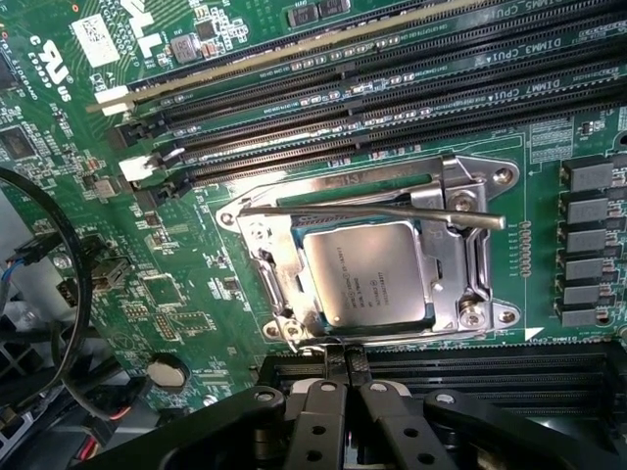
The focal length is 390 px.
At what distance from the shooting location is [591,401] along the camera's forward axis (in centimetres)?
15.1

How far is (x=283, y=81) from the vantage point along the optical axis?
11.4 centimetres

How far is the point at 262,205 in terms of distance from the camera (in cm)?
13.7

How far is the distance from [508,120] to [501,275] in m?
0.06

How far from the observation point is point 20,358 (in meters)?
0.22

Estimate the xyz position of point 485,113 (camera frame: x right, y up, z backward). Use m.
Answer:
(0.047, 0.035, -0.105)

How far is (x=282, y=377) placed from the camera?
0.18 m

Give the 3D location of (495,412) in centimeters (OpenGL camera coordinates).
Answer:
(4.3, -4.1, -9.1)

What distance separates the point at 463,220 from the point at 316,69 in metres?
0.07

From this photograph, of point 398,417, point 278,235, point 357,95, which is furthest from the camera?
point 278,235

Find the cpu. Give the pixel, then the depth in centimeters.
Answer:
(367, 275), 13.6 centimeters

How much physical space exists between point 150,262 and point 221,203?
0.159 feet

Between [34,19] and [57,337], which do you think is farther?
[57,337]

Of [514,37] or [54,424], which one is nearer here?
[514,37]

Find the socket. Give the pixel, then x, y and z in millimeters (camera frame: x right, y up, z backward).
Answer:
(469, 250), at (52, -4, -127)

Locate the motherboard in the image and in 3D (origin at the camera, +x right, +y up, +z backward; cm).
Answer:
(88,127), at (-8.0, 4.0, -13.7)

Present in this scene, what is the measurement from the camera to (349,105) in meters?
0.11

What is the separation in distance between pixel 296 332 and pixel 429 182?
0.08m

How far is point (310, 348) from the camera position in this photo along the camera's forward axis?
0.17m

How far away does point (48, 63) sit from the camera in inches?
5.02

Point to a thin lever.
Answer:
(371, 211)
